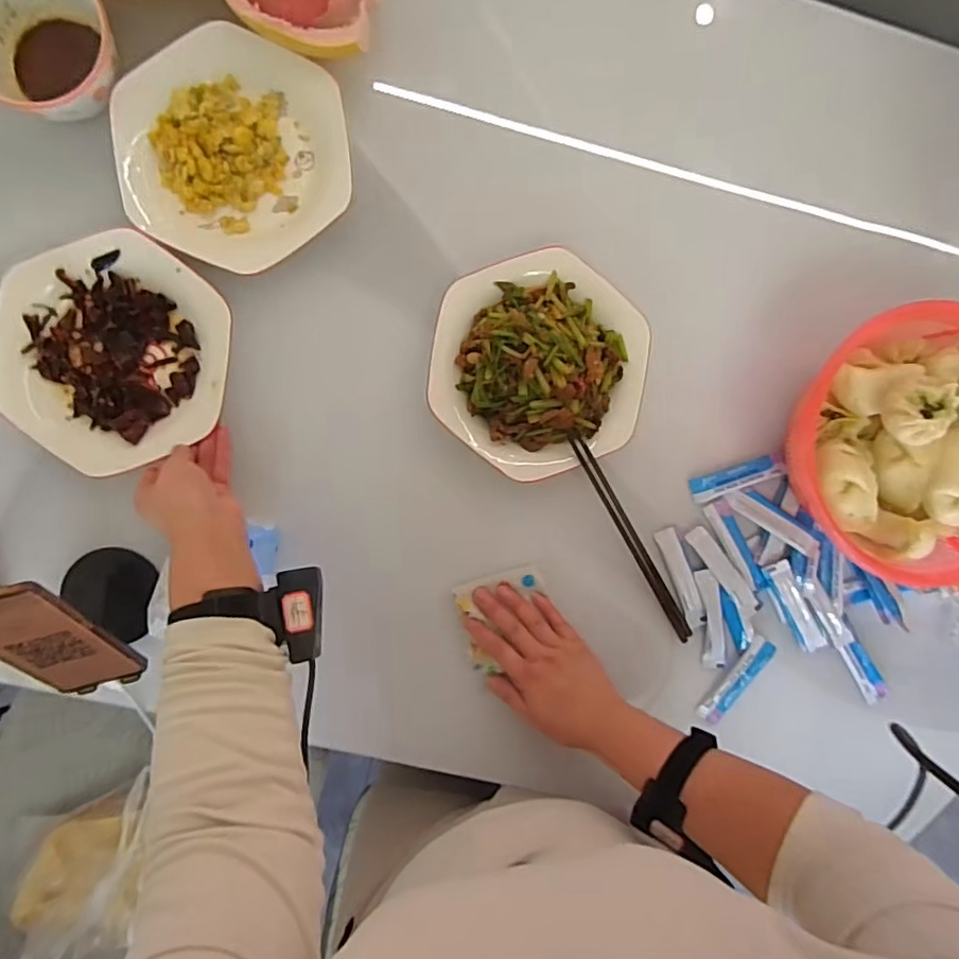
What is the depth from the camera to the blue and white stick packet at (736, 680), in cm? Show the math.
Edges: (771, 642), (703, 725)
True span across the view ≈ 11.1 cm
Apparent span = sqrt((771 - 703)^2 + (725 - 642)^2) = 107 px
Focal length ≈ 600 px
Distance = focal length * true span / apparent span = 600 * 11.1 / 107 = 62.2 cm
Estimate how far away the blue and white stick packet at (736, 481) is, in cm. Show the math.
Edges: (690, 493), (782, 464)
True span across the view ≈ 9.9 cm
Apparent span = sqrt((782 - 690)^2 + (493 - 464)^2) = 96 px
Distance = focal length * true span / apparent span = 600 * 9.9 / 96 = 61.9 cm
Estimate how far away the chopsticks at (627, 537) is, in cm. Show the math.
Edges: (576, 438), (688, 639)
True span across the view ≈ 22.7 cm
Apparent span = sqrt((688 - 576)^2 + (639 - 438)^2) = 230 px
Distance = focal length * true span / apparent span = 600 * 22.7 / 230 = 59.2 cm
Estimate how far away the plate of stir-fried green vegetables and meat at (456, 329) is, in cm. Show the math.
Edges: (539, 249), (539, 480)
True span across the view ≈ 22.0 cm
Apparent span = 480 - 249 = 231 px
Distance = focal length * true span / apparent span = 600 * 22.0 / 231 = 57.1 cm
